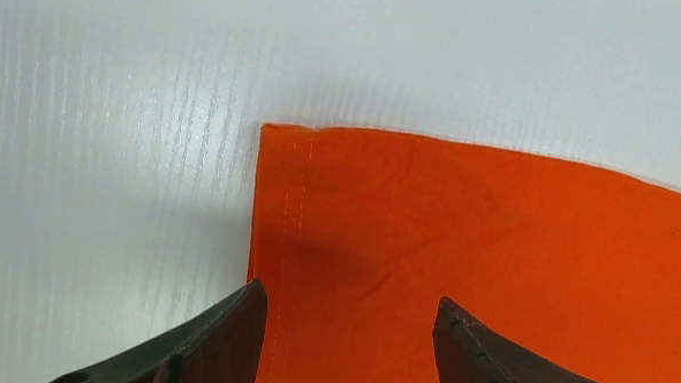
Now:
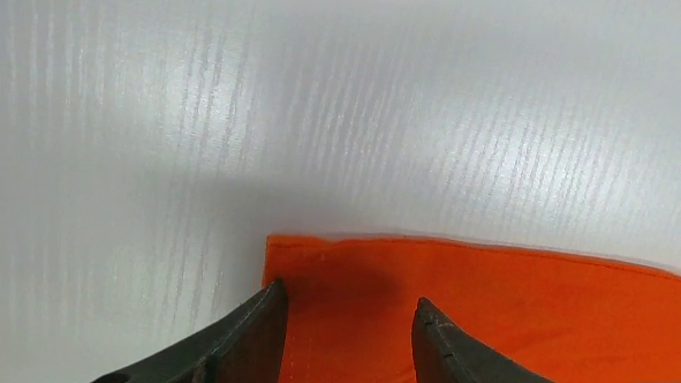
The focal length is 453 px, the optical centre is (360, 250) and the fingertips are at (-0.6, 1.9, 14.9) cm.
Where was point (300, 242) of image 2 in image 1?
[290, 133]
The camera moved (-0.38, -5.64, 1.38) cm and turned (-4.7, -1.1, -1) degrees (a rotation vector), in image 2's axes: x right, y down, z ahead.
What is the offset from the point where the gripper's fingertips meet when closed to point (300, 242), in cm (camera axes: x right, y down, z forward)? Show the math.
In image 1: (290, 133)
Lens distortion: small
With the camera's turn undone = (290, 133) rotated by (4.7, 1.1, 1) degrees = (300, 92)
Shift in y = 92 - 242 = -150 px
Pixels from centre = 92 - 250 = -158 px
Depth = (focal length × move down - pixels from centre × move ahead) / shift = (453 × (-5.64) - (-158) × 1.38) / (-150) = (-2554.92 - (-218.04)) / (-150) = -2336.88 / (-150) = 15.6 cm
Right of the camera = (x - centre x) × depth / focal length = (300 - 360) × 15.6 / 453 = -2.1 cm
Down from the camera = (y - centre y) × depth / focal length = (242 - 250) × 15.6 / 453 = -0.3 cm
From the fingertips = (right, down, depth) - fingertips = (-2.1, -0.3, 15.6) - (-0.6, 1.9, 14.9) = (-1.5, -2.2, 0.7) cm
Between the fingers? no
